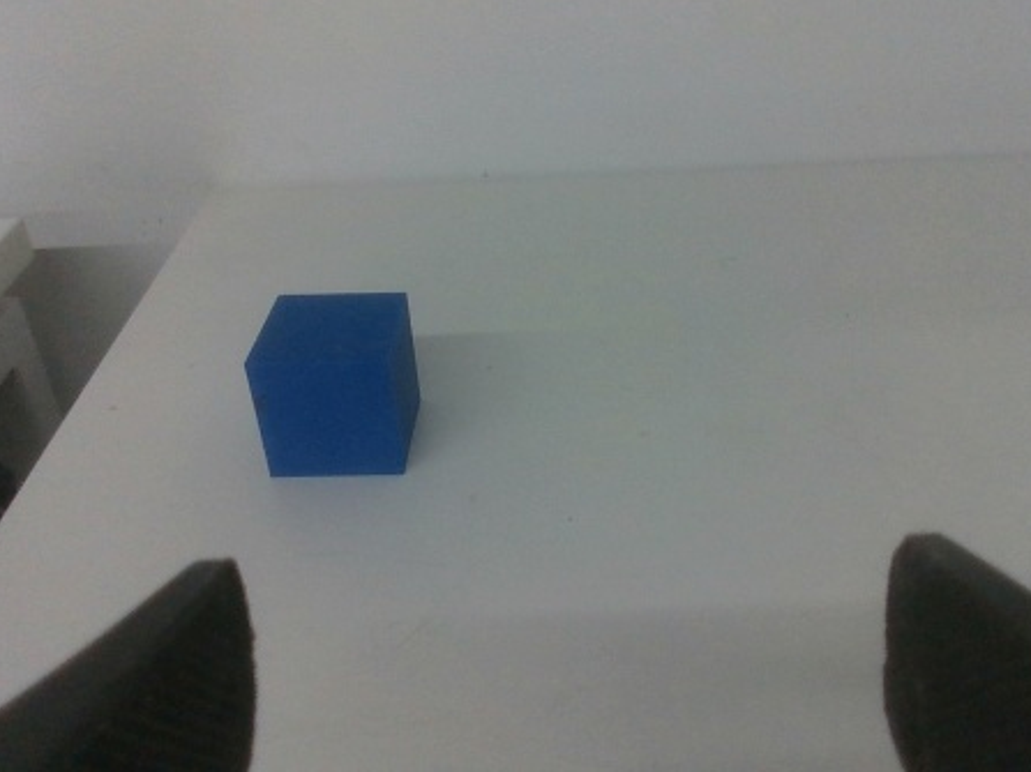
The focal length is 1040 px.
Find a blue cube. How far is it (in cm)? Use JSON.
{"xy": [330, 358], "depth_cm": 36.4}
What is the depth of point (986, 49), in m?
0.59
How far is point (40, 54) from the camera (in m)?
0.59
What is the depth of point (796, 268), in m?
0.52
